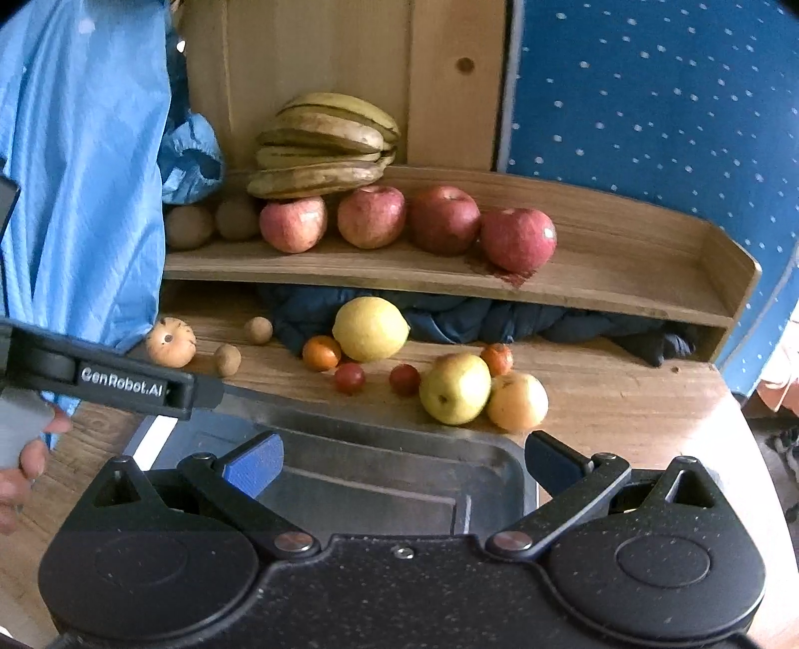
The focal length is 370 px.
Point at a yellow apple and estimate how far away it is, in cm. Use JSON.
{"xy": [517, 402], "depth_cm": 26.5}
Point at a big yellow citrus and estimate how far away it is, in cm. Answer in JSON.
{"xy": [371, 328], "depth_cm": 30.7}
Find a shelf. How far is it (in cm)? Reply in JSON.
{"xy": [450, 287], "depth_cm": 32.0}
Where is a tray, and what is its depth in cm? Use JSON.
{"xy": [400, 440], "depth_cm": 26.5}
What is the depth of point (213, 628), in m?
0.033
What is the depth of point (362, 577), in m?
0.048
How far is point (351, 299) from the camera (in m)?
0.323
